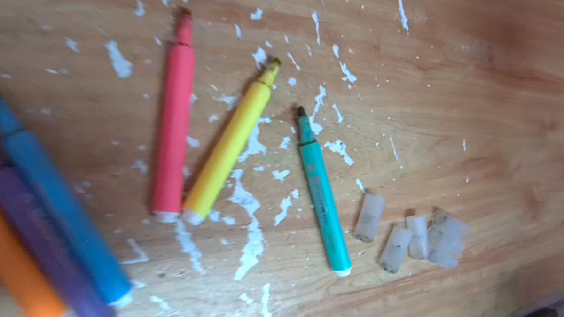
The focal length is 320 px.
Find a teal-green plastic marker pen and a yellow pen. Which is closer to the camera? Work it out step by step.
Teal-green plastic marker pen: pixel (310, 150), depth ≈ 23.1 cm
Yellow pen: pixel (229, 147), depth ≈ 20.3 cm
Depths: 20.3 < 23.1
Closer to the camera: yellow pen
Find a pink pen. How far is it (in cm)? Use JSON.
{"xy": [178, 85], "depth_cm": 19.0}
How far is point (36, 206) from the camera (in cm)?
15.8
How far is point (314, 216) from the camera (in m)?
0.245
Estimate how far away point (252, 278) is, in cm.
22.1
